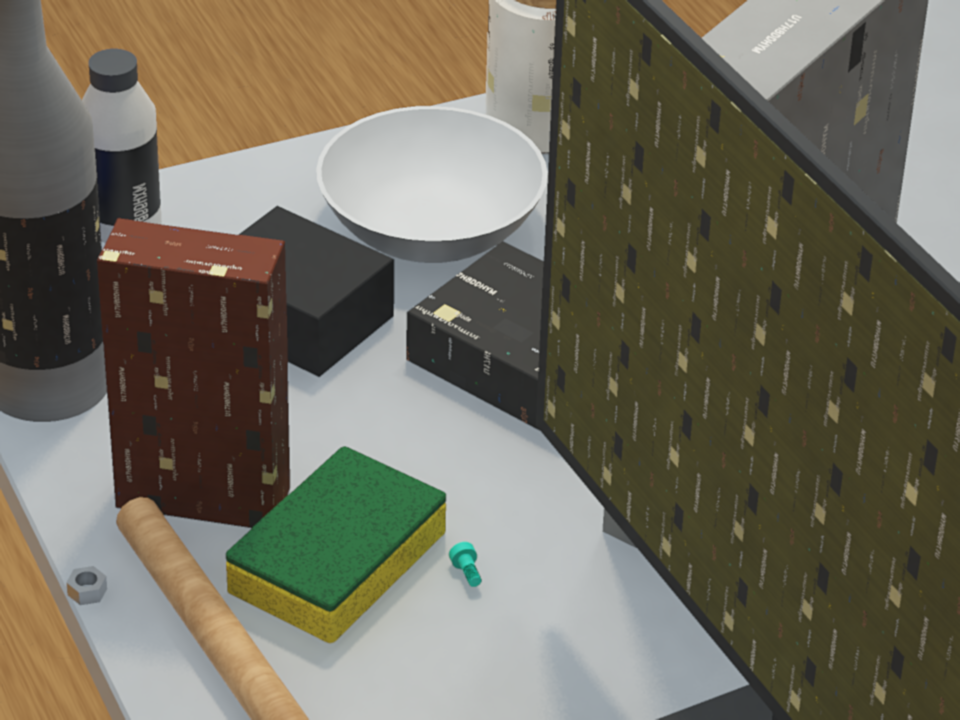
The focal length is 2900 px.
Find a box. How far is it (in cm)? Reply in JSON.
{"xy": [196, 370], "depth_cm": 158.7}
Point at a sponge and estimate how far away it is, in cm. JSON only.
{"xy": [336, 544], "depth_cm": 160.0}
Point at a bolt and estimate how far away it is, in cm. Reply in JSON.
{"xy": [466, 561], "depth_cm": 162.1}
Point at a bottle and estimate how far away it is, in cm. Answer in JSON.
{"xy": [123, 141], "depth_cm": 180.9}
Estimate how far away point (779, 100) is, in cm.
147.9
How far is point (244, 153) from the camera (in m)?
1.94
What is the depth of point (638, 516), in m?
1.49
